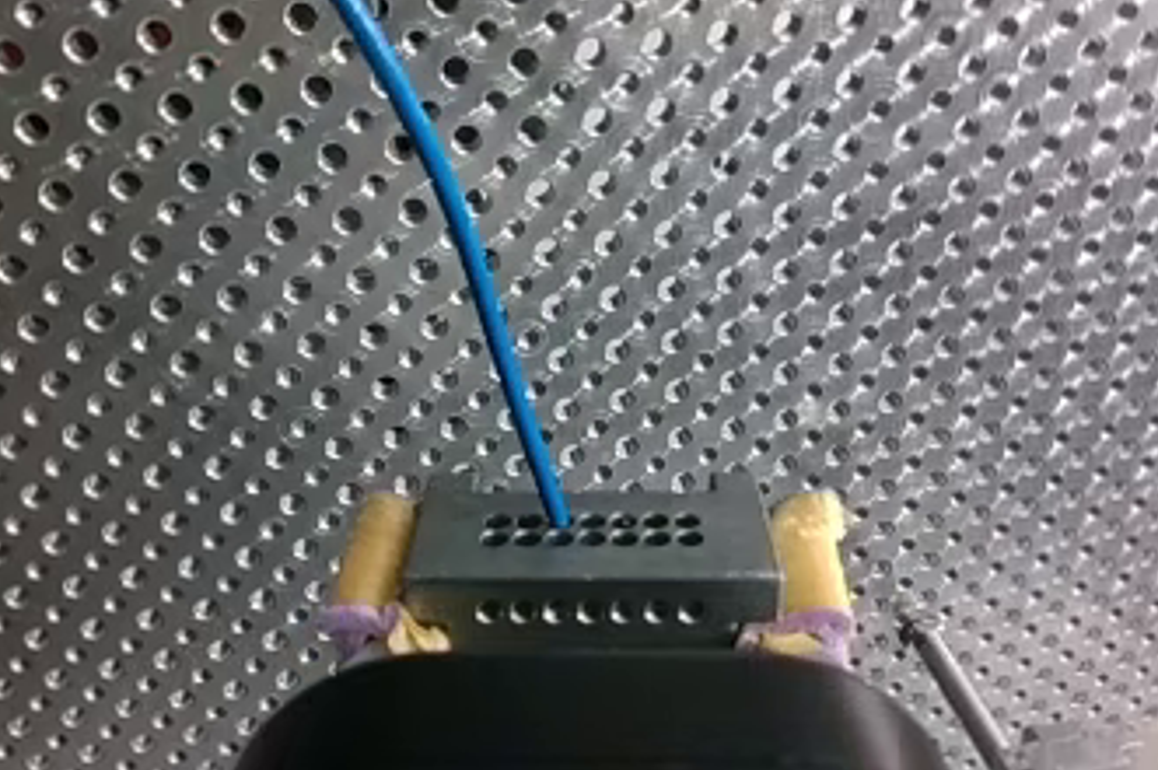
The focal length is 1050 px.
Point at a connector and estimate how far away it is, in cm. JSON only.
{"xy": [589, 582], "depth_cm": 11.4}
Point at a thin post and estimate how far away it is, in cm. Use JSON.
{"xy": [949, 698], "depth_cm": 42.1}
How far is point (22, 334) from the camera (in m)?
0.326
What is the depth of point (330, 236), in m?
0.326
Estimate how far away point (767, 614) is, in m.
0.116
